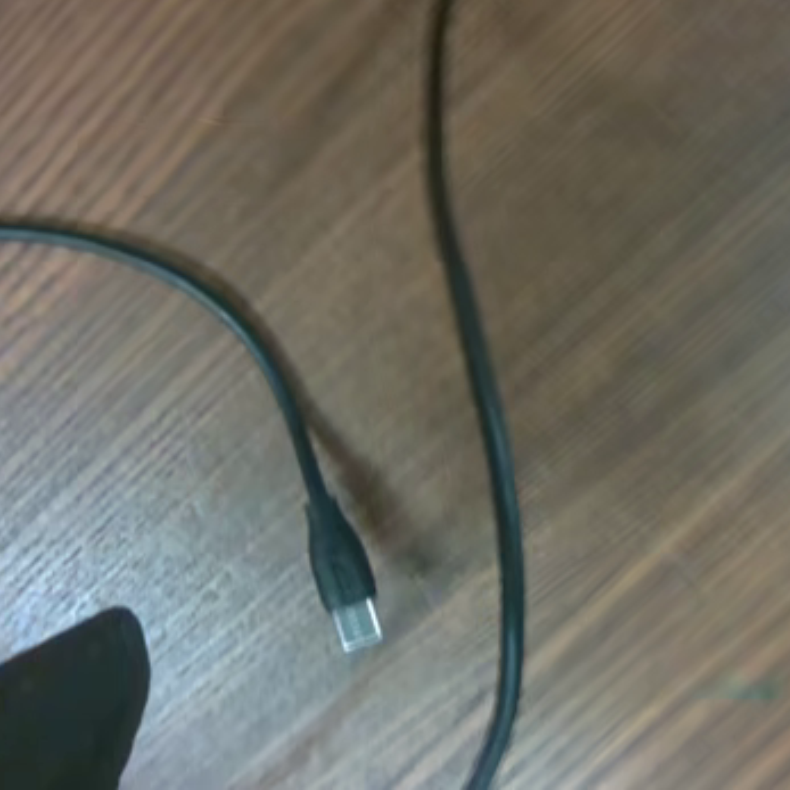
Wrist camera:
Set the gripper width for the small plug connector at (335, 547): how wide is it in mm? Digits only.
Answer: 11
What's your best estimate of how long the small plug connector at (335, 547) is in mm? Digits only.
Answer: 31
